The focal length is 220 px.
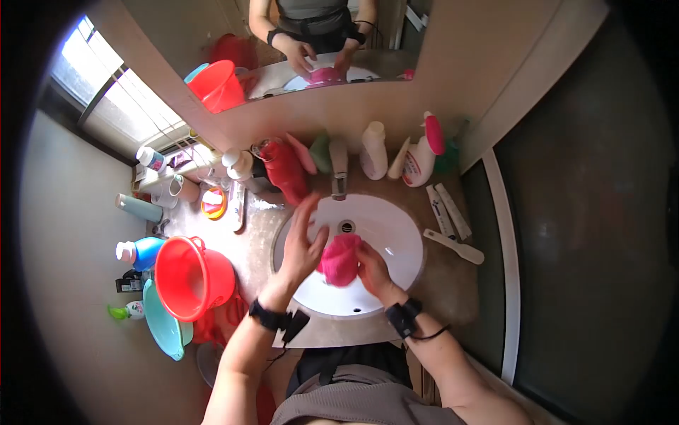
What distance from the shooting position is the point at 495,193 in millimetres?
458

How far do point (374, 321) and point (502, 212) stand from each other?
428 mm

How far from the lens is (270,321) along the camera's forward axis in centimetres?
32.1

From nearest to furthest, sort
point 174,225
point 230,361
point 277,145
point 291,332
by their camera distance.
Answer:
point 230,361
point 291,332
point 277,145
point 174,225

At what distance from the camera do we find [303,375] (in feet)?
1.509

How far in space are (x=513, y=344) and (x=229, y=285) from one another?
77.6 centimetres

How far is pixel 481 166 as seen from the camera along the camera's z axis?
510 mm

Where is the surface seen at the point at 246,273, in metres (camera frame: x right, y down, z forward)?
(-0.313, 0.166, 0.573)

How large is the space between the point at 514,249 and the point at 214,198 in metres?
0.845

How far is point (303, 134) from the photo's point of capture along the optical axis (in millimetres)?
479

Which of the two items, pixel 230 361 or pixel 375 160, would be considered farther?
pixel 375 160

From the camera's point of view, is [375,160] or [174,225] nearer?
[375,160]

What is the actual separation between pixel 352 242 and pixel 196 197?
58.3 cm

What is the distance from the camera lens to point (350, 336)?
1.704ft

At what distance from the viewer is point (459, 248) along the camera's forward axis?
530 millimetres

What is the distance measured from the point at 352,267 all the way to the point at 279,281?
18.8 cm

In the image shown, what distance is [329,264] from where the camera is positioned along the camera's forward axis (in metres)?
0.491

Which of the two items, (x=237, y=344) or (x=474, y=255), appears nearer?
(x=237, y=344)

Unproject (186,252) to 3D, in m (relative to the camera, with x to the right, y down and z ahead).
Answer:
(-0.490, 0.104, 0.498)

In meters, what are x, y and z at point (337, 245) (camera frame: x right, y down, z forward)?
(-0.033, 0.062, 0.484)

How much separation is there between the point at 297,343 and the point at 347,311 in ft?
0.574

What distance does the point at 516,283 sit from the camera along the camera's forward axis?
15.24 inches

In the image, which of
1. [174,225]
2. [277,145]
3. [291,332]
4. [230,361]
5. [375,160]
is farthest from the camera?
[174,225]
